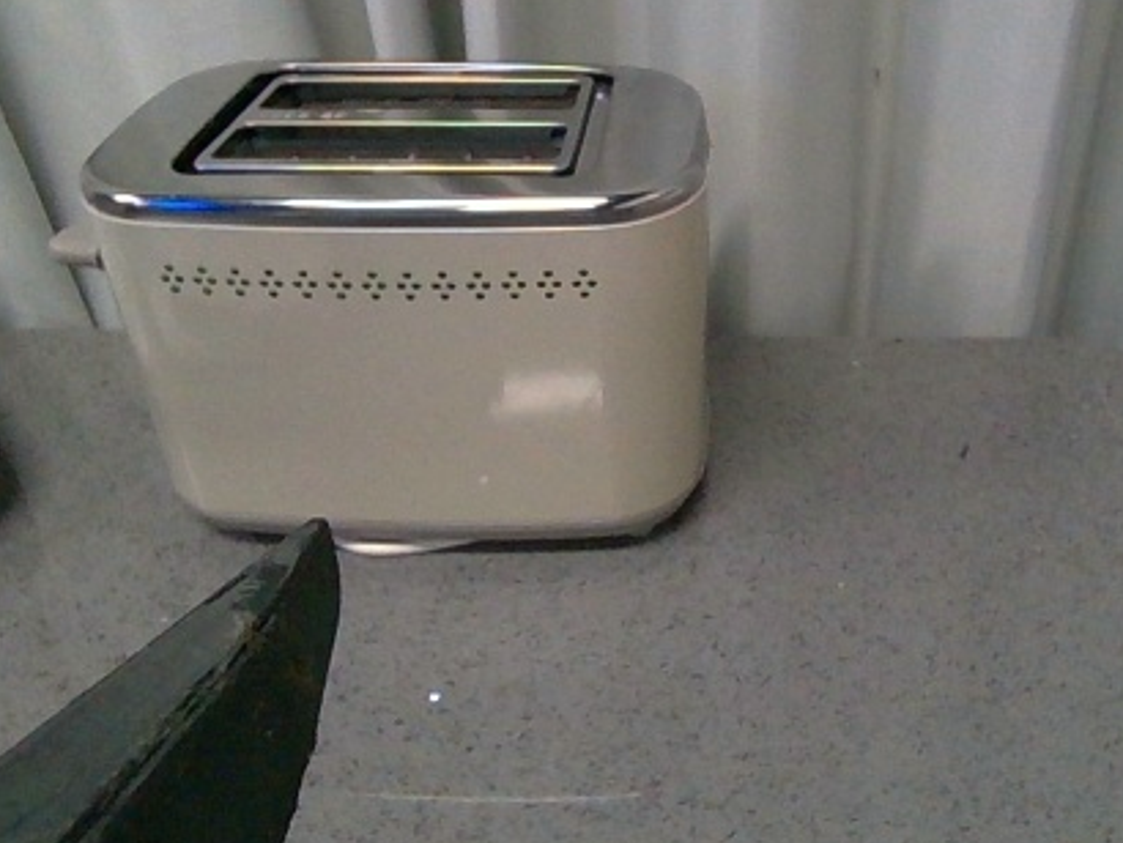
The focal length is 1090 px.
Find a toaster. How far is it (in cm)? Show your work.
Position in the image: (409, 286)
Edges: (119, 306), (705, 306)
Size in pixels = 705 − 119 = 586 px
Actual size ≈ 23.5 cm
Distance = focal length × actual size ÷ size in pixels = 1090 × 23.5 ÷ 586 = 43.7 cm
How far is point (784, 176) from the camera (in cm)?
62.2
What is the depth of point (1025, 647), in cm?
44.9
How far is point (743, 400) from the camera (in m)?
0.600
